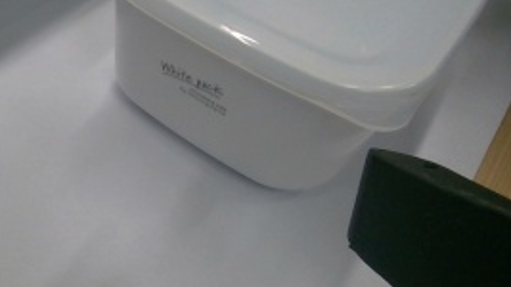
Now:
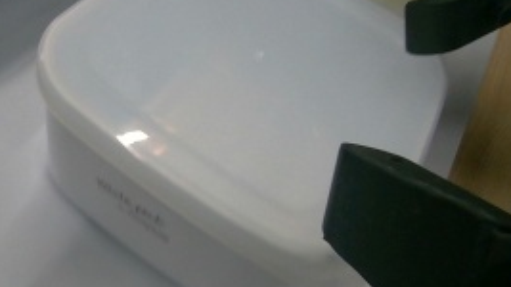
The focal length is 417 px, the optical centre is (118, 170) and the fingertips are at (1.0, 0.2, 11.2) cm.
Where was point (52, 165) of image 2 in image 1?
[118, 71]
